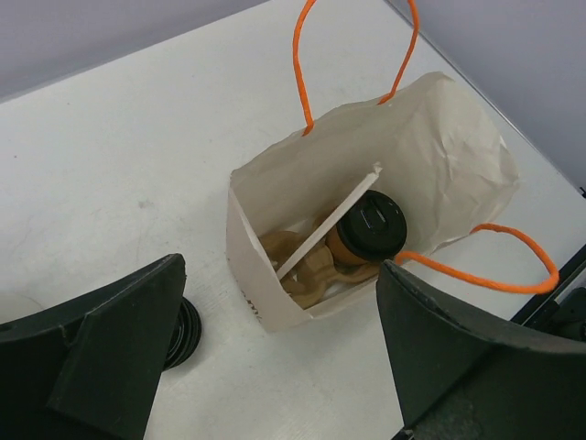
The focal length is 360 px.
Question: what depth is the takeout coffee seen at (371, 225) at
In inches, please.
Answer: I'd estimate 16.4 inches.

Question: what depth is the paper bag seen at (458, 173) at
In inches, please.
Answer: I'd estimate 13.1 inches.

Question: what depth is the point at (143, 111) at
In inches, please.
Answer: I'd estimate 22.3 inches.

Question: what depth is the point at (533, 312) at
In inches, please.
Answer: I'd estimate 20.9 inches.

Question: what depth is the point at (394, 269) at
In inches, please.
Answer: I'd estimate 5.0 inches.

